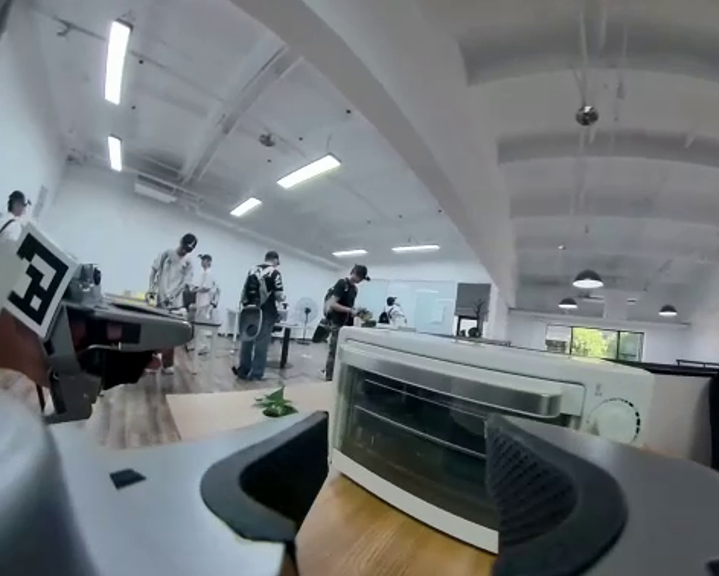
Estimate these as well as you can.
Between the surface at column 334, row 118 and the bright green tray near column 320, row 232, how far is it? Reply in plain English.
No bright green tray in view, so I can't say.

Tell me how far into the scene the toaster oven near column 479, row 410 sits, measured from the camera. Reply in plain English.
Relative to the camera, the toaster oven near column 479, row 410 sits at a depth of 0.23 metres.

